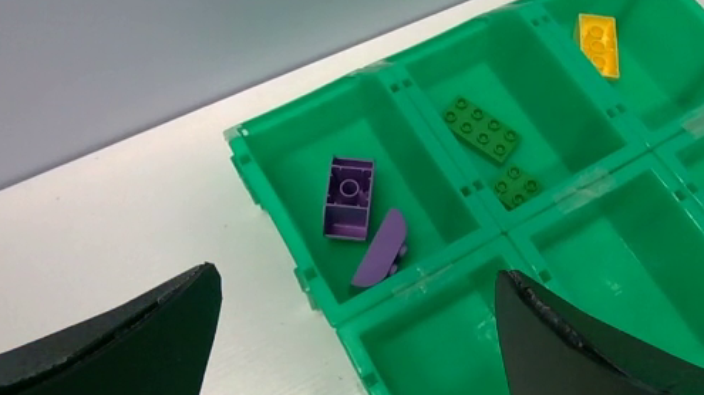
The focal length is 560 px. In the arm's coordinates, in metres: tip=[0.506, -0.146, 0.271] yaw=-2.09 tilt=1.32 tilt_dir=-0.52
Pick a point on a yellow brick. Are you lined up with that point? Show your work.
Yellow brick: at (596, 31)
Where the gripper would land if lowered straight down: (360, 378)
Error right in the picture ~ 0.197 m
Error up in the picture ~ 0.303 m
Picture right, in the arm's axes = (cos(yaw), sin(yaw)) = (cos(-2.09), sin(-2.09)) = (-0.496, -0.868)
Picture up, in the arm's axes = (-sin(yaw), cos(yaw)) = (0.868, -0.496)
Move = error right * picture right + error up * picture up = 0.197 * (-0.496, -0.868) + 0.303 * (0.868, -0.496) = (0.165, -0.321) m
New position = tip + move = (0.506, -0.146) + (0.165, -0.321) = (0.671, -0.467) m
Length of the move = sqrt(0.165**2 + (-0.321)**2) = 0.361 m
Lined up (within 0.02 m)? 0.361 >= 0.02, so no
